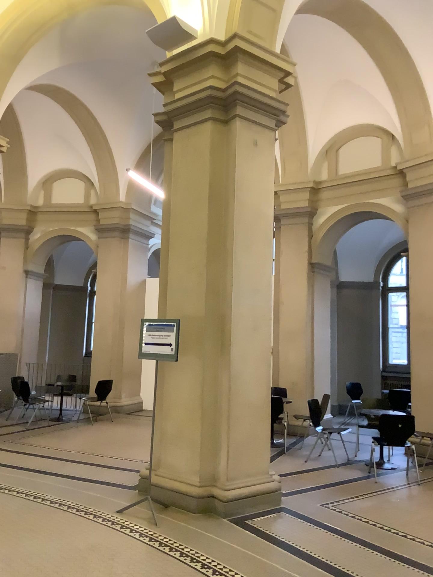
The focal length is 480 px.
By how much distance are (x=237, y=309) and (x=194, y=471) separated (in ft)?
5.39

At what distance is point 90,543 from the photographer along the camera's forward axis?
3.73 metres

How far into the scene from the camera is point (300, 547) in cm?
377

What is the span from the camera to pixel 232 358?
4.82 metres

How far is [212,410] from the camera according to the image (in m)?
4.74

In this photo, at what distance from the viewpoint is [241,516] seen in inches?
171

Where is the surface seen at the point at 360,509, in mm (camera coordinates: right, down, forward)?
(1380, 2142, 4629)

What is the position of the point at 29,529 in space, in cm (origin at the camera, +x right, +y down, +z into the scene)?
(-154, 199, 393)

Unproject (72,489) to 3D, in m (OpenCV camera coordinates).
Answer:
(-1.47, 2.05, 4.88)

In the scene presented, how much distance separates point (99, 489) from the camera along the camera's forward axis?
4.90 metres

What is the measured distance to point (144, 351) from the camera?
4.68 m

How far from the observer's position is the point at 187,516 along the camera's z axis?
4324mm

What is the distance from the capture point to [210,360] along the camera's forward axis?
4.82 m

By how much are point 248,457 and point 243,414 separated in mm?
423
